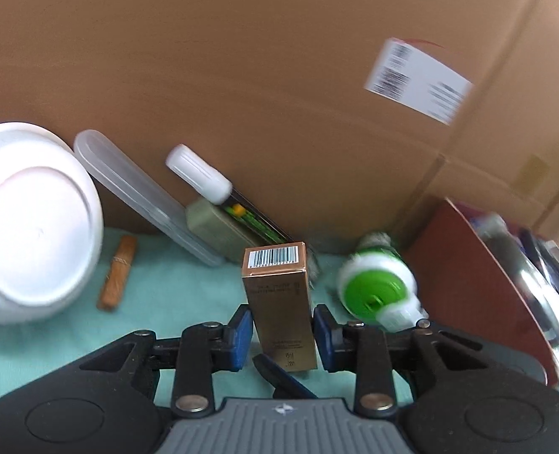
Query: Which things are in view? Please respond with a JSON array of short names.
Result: ["black gripper", "small brown box with a barcode", "large cardboard box", "round white object", "clear tube", "white-capped tube", "green and white object", "small brown stick-like object", "reddish-brown box", "teal surface"]
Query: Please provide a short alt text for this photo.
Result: Black robotic gripper holding a small box above a teal surface
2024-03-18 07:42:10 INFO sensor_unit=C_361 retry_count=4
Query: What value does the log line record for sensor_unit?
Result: C_361
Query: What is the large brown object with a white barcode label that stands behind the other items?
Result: It is a cardboard box.
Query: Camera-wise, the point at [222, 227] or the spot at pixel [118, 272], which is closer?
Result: spot at pixel [118, 272]
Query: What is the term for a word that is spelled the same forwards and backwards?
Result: Such a word is called a palindrome.
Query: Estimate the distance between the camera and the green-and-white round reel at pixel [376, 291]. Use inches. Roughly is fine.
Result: 9
